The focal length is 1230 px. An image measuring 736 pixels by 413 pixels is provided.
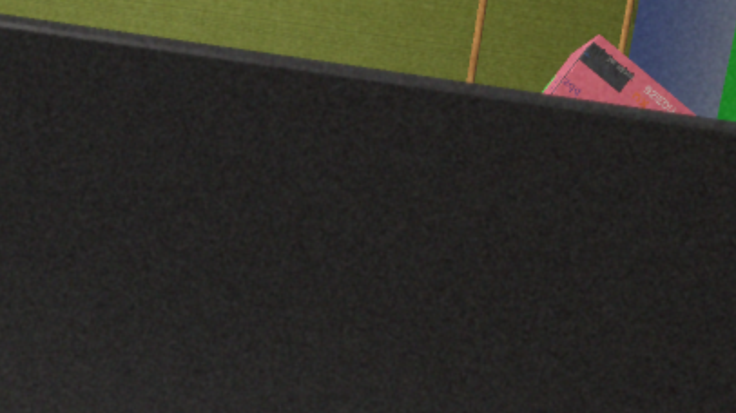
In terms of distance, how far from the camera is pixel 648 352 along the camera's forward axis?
1.224ft

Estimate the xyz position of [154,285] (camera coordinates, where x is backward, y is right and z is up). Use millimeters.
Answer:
(-369, -63, -24)

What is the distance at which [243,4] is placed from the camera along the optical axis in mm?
1578

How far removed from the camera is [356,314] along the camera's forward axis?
0.37 m

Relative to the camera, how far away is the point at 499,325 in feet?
1.22

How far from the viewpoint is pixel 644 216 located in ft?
1.16

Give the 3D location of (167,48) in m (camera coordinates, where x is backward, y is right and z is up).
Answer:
(-0.336, -0.054, 0.043)

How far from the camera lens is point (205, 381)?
1.259 ft

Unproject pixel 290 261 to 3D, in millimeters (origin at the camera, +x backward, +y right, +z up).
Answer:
(-363, -23, -16)

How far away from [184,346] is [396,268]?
0.07m

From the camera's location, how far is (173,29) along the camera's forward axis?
1.57m

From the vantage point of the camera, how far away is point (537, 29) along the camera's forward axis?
163.5cm

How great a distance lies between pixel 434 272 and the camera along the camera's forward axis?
36.3 cm
